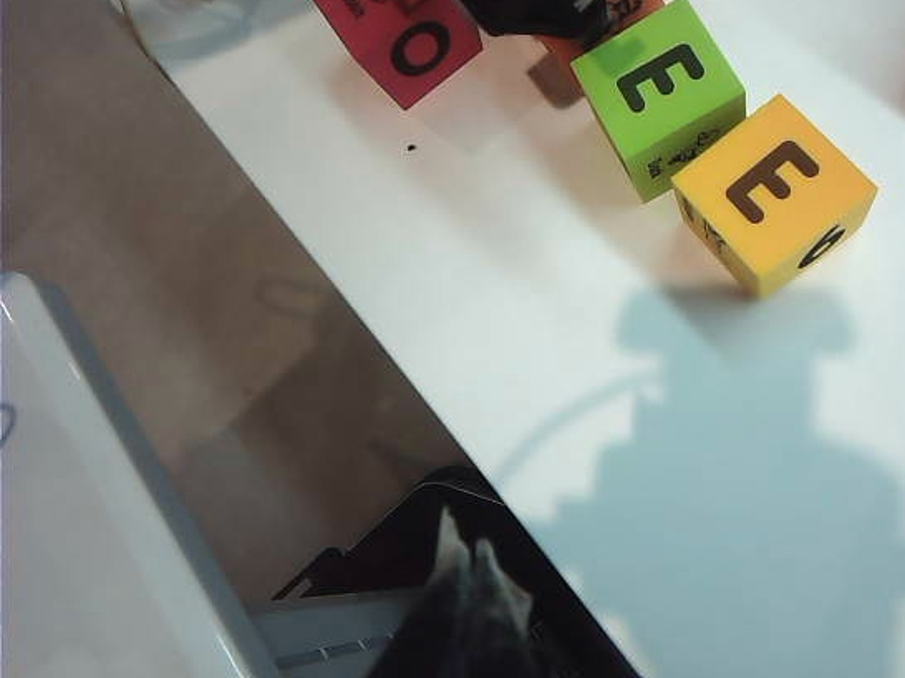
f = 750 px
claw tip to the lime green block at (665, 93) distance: 22.6 cm
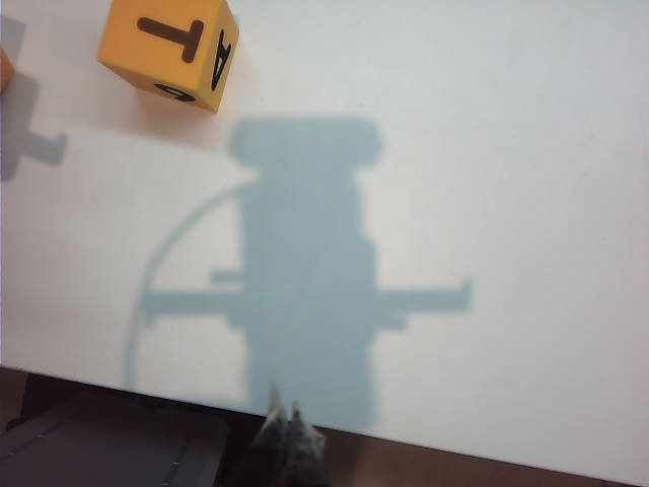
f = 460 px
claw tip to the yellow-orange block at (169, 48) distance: 19.9 cm
